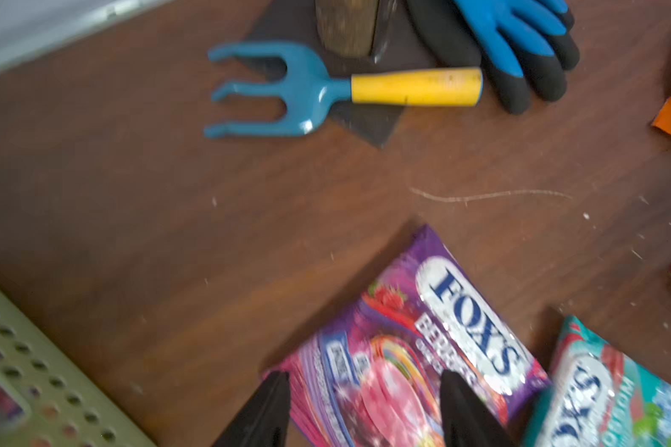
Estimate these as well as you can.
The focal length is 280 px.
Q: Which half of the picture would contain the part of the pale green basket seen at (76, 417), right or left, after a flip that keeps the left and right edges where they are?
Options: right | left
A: left
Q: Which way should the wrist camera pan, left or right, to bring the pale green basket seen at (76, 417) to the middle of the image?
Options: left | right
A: left
